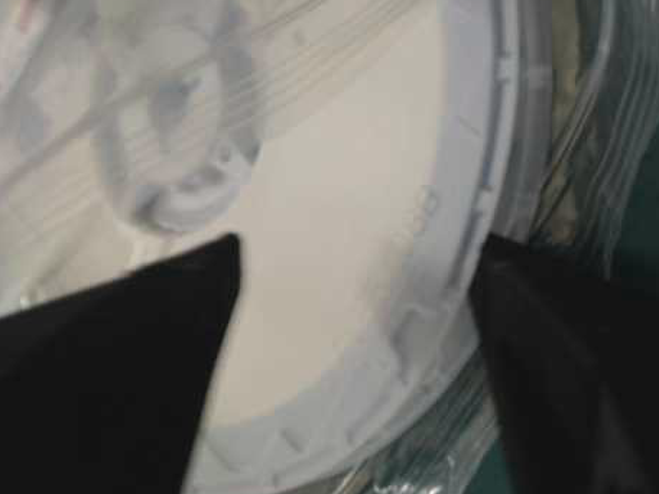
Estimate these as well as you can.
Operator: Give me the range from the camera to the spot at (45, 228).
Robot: 24.2 cm
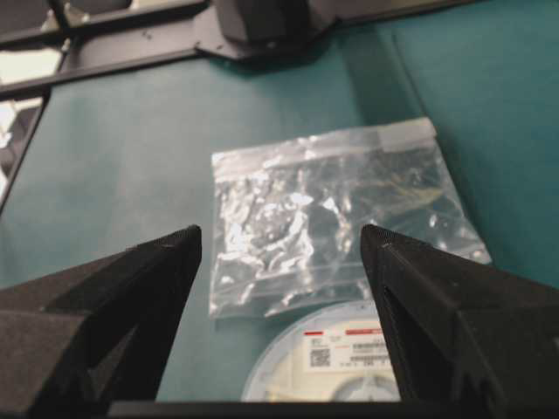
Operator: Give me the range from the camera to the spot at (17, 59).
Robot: 85.4 cm
